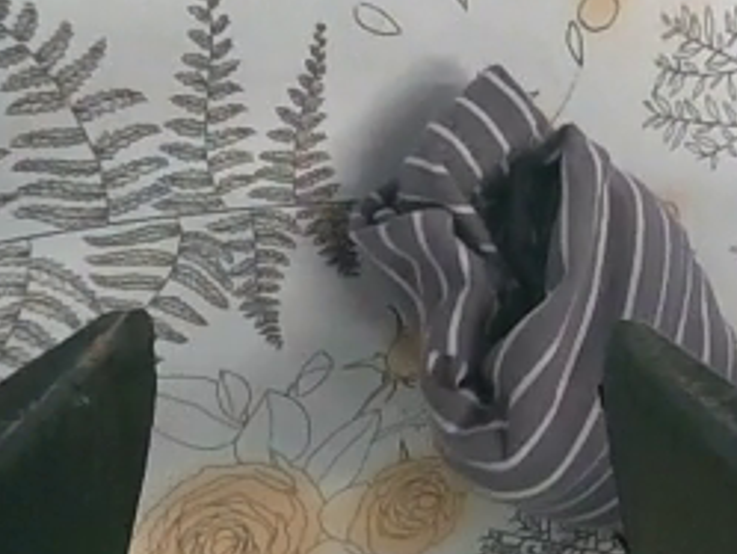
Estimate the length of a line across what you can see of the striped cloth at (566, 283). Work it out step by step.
Actual span ~ 5.3 cm
Opposite edges: (427, 401), (662, 203)
Apparent span = sqrt((662 - 427)**2 + (401 - 203)**2) = 307 px
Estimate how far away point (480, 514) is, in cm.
25.8
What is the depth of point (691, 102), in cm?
24.0
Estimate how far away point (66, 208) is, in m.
0.191
